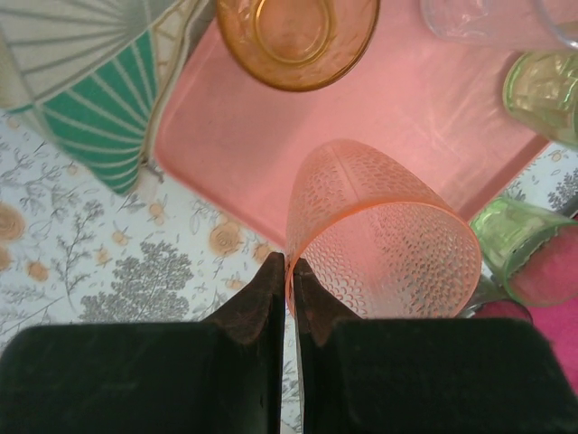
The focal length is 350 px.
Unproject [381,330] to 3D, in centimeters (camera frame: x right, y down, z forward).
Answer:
(0.9, 1.1, 3.3)

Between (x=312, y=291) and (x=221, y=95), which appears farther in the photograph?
(x=221, y=95)

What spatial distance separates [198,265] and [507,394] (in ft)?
1.091

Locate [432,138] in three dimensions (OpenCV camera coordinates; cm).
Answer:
(12.3, -6.6, 29.6)

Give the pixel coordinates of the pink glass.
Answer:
(384, 244)

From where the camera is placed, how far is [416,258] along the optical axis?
16.7 cm

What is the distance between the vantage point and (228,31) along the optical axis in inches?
7.11

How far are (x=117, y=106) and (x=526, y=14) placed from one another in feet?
0.649

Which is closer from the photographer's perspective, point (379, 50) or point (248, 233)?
point (379, 50)

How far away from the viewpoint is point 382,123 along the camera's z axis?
0.951 ft

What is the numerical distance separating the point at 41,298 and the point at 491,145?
1.479 feet

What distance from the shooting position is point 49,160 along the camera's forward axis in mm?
299

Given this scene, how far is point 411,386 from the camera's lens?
30mm

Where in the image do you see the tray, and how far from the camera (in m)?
[424,117], 0.289 m

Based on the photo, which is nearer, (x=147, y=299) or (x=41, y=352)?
(x=41, y=352)

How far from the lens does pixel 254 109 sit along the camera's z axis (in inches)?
11.15

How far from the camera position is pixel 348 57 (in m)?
0.194

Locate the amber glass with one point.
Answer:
[298, 36]

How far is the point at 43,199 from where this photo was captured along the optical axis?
0.312 meters

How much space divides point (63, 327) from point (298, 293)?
0.072 m
